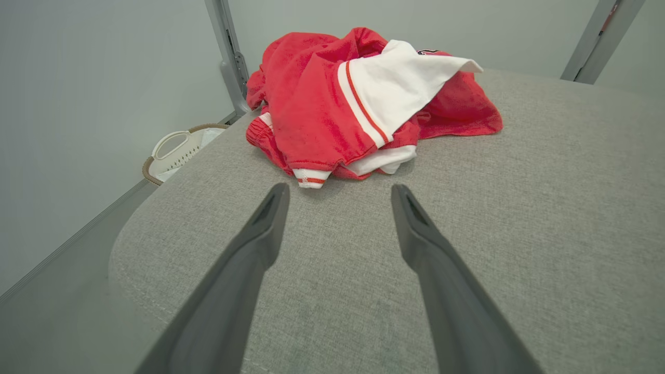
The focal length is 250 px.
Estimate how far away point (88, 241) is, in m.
0.569
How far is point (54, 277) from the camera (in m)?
0.504
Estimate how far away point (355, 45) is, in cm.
30.3
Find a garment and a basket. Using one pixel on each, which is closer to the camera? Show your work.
Garment: at (333, 99), depth ≈ 23.2 cm
Basket: at (176, 147), depth ≈ 67.4 cm
Compare the depths: 23.2 < 67.4
Closer to the camera: garment
